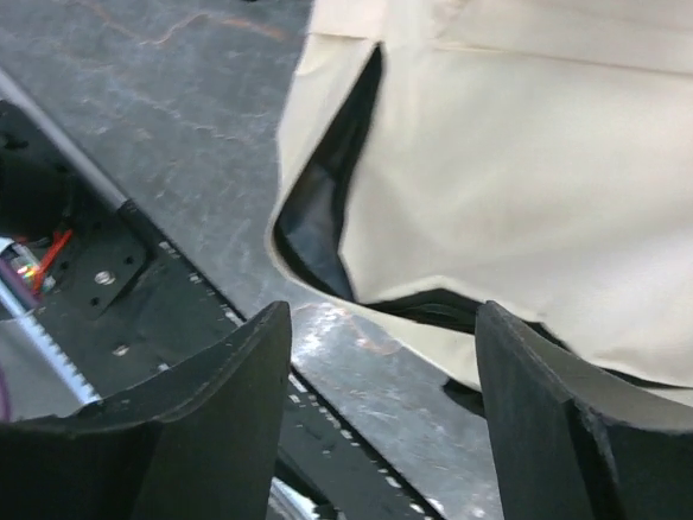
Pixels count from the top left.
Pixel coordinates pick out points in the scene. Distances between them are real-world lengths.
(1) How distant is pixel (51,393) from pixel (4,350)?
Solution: 0.056 m
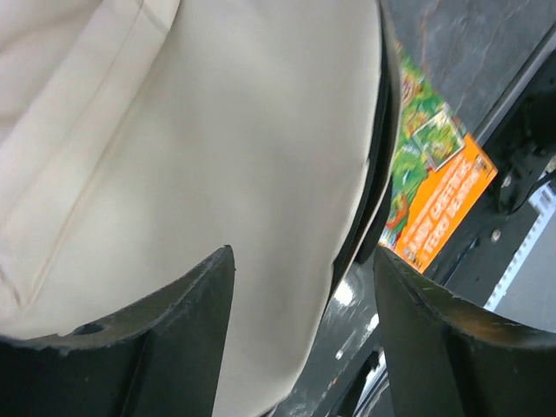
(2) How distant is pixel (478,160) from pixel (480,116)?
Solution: 0.067 m
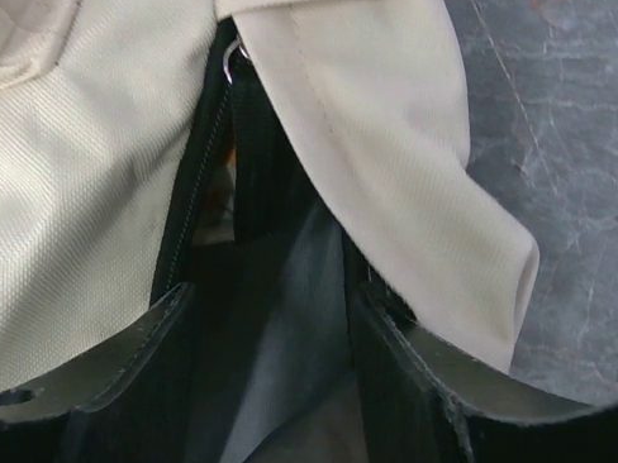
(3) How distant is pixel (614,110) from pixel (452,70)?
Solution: 0.090 m
